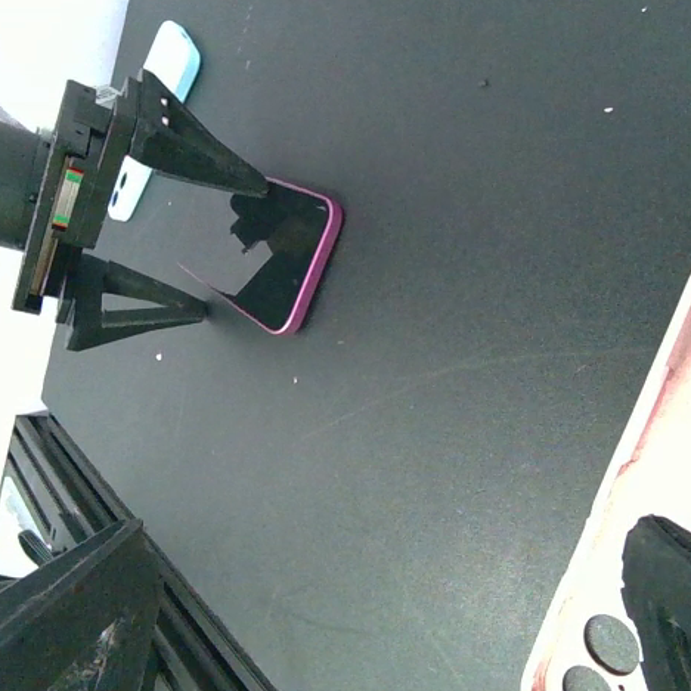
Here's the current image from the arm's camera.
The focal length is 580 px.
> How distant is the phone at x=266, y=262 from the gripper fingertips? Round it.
23 cm.
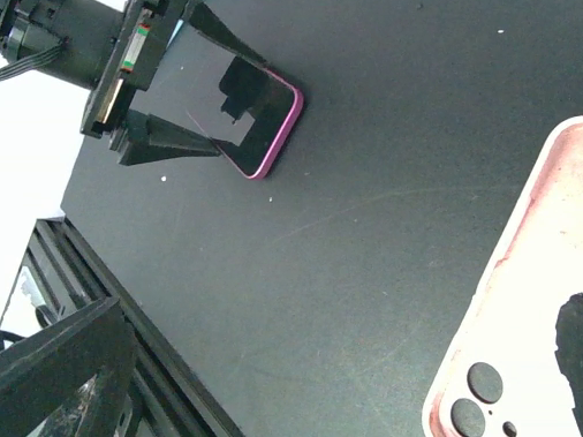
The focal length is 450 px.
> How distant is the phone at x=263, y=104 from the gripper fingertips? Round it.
25 cm.
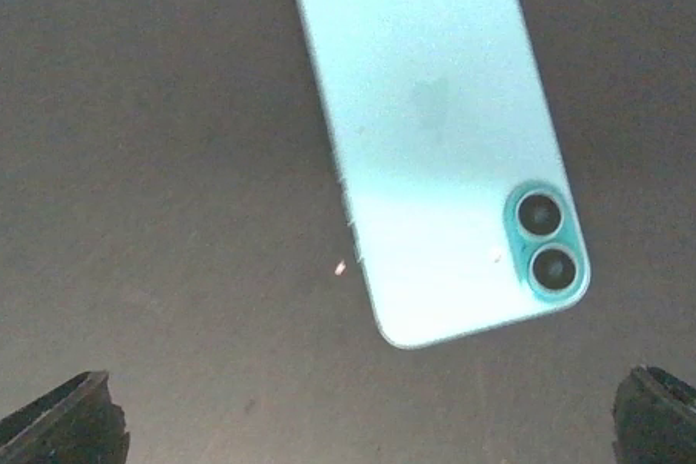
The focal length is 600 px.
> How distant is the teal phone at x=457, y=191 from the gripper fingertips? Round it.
11 cm.
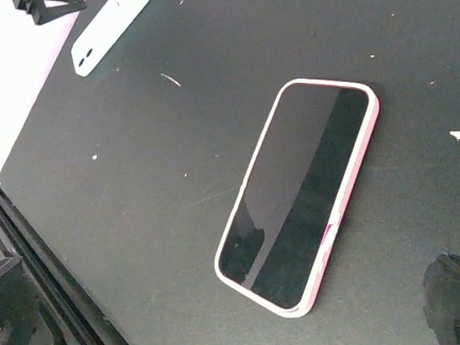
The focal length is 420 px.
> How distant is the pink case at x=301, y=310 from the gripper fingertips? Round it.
17 cm.
